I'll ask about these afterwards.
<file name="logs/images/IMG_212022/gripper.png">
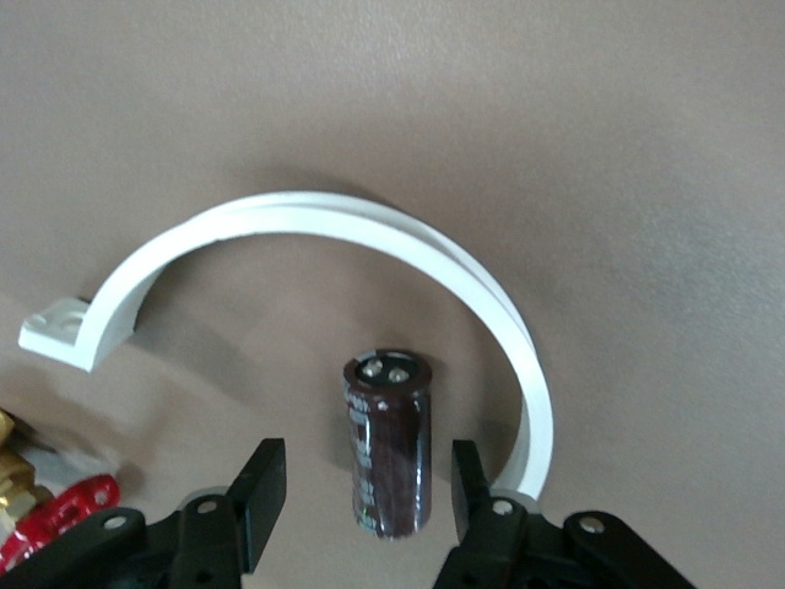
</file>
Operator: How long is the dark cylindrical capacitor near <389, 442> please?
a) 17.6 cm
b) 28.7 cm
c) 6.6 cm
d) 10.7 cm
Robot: c)
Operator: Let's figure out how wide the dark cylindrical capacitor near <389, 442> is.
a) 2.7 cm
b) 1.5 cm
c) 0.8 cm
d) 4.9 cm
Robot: a)
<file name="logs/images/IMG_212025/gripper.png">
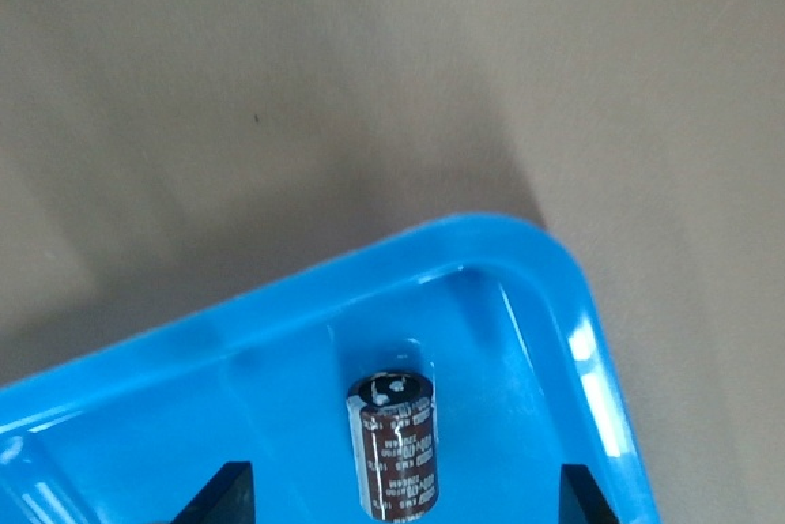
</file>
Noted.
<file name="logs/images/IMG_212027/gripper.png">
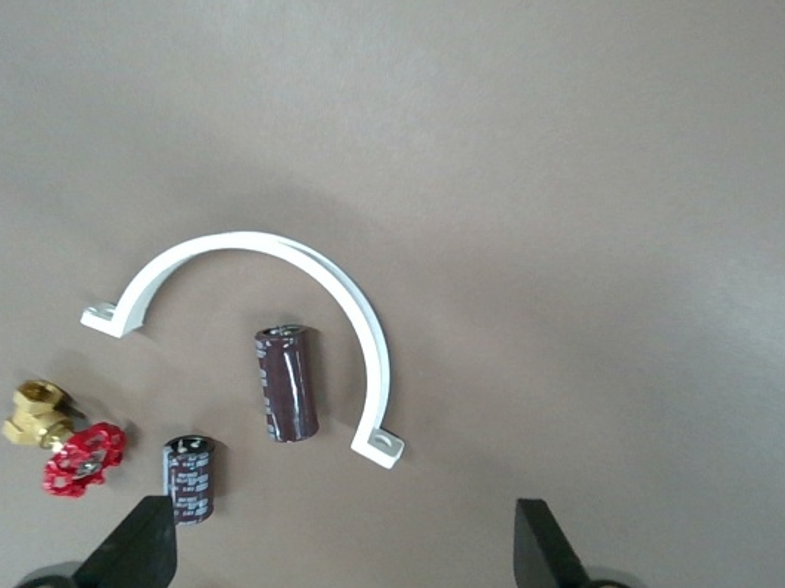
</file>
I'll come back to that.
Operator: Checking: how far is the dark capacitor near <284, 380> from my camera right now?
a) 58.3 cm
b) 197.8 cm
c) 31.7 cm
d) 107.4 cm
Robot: c)
